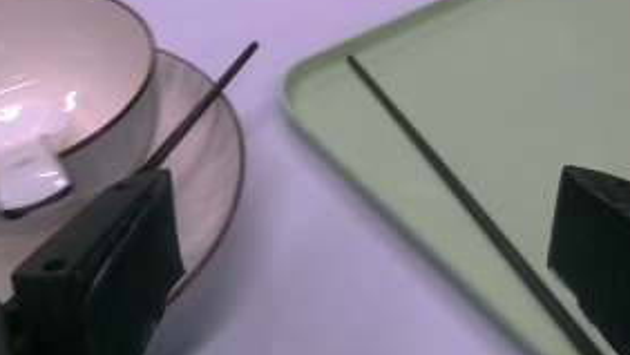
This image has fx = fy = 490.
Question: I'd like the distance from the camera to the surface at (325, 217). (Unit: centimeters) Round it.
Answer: ~23 centimeters.

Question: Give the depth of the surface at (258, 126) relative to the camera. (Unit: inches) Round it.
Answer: ~10 inches.

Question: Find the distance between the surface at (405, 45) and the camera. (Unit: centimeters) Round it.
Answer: ~31 centimeters.

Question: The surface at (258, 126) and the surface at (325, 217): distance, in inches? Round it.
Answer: ~3 inches.

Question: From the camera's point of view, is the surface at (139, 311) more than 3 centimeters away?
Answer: Yes.

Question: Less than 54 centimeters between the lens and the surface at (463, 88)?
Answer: Yes.

